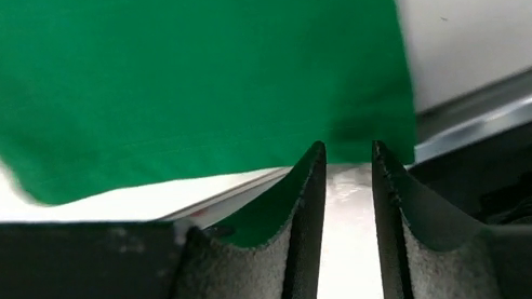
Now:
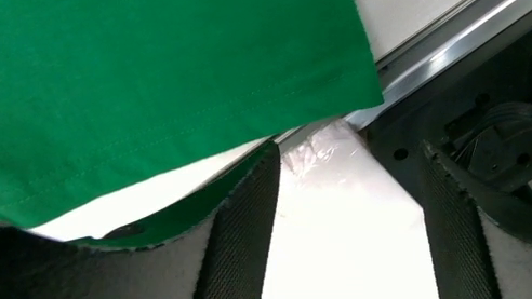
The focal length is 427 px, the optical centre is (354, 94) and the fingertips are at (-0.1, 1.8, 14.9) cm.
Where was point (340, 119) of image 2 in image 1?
[367, 164]
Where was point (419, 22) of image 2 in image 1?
[476, 80]
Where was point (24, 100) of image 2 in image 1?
[57, 87]
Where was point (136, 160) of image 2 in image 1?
[157, 162]
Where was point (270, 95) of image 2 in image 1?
[298, 128]
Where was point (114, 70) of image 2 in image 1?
[143, 75]
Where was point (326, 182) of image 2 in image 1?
[344, 223]
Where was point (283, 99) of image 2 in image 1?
[311, 134]
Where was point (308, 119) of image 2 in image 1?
[334, 159]
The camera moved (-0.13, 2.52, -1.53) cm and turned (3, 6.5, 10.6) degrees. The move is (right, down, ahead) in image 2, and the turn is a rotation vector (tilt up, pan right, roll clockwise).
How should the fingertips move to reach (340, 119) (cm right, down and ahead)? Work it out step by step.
Match in image 1: (367, 164)
Lens distortion: small
Corrected for the turn = (367, 164) rotated by (-3, -6.5, -10.6) degrees = (334, 188)
Shift in y = 188 - 119 = 69 px
Pixels from centre = 188 - 94 = 94 px
Depth = (focal length * move down - pixels from centre * move ahead) / shift = (427 * 2.52 - 94 * (-1.53)) / 69 = (1076.04 - (-143.82)) / 69 = 1219.86 / 69 = 17.7 cm
Right of the camera = (x - centre x) * depth / focal length = (340 - 354) * 17.7 / 427 = -0.6 cm
Down from the camera = (y - centre y) * depth / focal length = (119 - 94) * 17.7 / 427 = 1.0 cm
From the fingertips = (right, down, depth) - fingertips = (-0.6, 1.0, 17.7) - (-0.1, 1.8, 14.9) = (-0.5, -0.8, 2.8) cm
Between the fingers? no
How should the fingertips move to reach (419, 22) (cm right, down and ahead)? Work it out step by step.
Match in image 1: (476, 80)
Lens distortion: small
Corrected for the turn = (476, 80) rotated by (-3, -6.5, -10.6) degrees = (423, 85)
Shift in y = 85 - 22 = 63 px
Pixels from centre = 85 - 94 = -9 px
Depth = (focal length * move down - pixels from centre * move ahead) / shift = (427 * 2.52 - (-9) * (-1.53)) / 63 = (1076.04 - 13.77) / 63 = 1062.27 / 63 = 16.9 cm
Right of the camera = (x - centre x) * depth / focal length = (419 - 354) * 16.9 / 427 = 2.6 cm
Down from the camera = (y - centre y) * depth / focal length = (22 - 94) * 16.9 / 427 = -2.8 cm
From the fingertips = (right, down, depth) - fingertips = (2.6, -2.8, 16.9) - (-0.1, 1.8, 14.9) = (2.7, -4.6, 2.0) cm
Between the fingers? no
